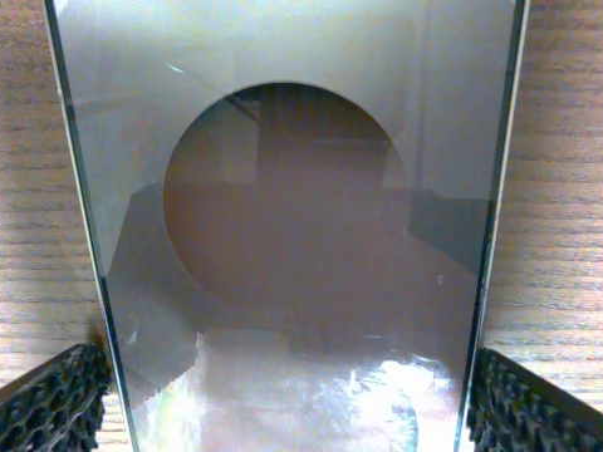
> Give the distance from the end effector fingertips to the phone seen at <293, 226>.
Distance from the fingertips to the phone seen at <293, 226>: 38 millimetres.
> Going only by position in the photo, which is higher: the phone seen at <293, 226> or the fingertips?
The phone seen at <293, 226> is higher in the photo.
